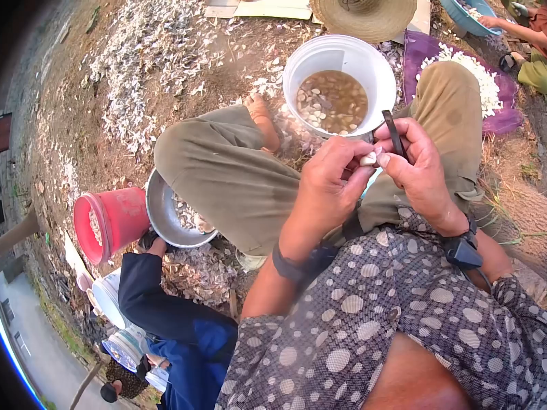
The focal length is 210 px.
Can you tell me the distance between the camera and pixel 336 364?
0.488 feet

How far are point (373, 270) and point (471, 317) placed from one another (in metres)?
0.14

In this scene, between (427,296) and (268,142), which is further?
(268,142)

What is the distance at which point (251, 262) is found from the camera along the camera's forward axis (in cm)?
39.4

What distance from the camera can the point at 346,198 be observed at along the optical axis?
0.24 m

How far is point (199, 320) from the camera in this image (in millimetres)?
660

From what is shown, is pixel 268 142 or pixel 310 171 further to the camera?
pixel 268 142

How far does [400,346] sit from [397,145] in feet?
0.74

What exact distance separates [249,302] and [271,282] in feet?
0.22

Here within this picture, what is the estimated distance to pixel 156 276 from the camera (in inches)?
28.45

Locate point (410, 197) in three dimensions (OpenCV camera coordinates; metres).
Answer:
(0.161, -0.010, 0.211)

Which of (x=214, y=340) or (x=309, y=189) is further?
(x=214, y=340)

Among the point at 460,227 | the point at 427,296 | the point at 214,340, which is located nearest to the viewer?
the point at 427,296

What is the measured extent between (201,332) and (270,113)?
2.858 ft

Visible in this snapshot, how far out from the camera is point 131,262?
0.67 meters

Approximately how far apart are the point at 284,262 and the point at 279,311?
0.09m

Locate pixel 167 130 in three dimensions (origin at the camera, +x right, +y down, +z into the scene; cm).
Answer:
(-17.9, -12.3, 30.6)

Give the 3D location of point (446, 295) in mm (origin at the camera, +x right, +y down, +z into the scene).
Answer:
(186, 100, 157)

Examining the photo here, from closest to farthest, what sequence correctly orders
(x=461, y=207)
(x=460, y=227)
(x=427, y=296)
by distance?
(x=427, y=296), (x=460, y=227), (x=461, y=207)

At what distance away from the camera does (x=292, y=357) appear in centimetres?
19.0

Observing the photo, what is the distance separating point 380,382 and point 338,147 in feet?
0.79

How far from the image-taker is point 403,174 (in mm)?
203

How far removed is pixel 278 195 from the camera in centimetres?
37.1
